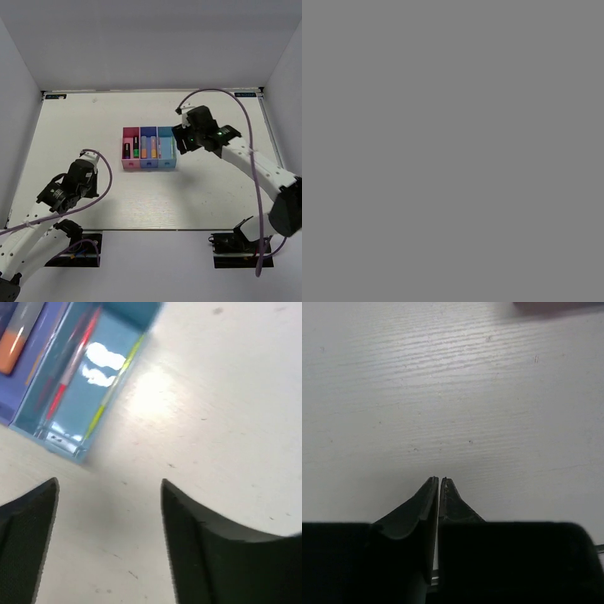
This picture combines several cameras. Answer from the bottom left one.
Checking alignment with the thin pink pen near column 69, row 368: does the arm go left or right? Left
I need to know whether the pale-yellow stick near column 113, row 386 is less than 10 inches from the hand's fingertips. Yes
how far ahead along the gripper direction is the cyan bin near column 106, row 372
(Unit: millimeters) About 176 millimeters
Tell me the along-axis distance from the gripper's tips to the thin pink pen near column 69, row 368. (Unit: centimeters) About 17.7 centimeters
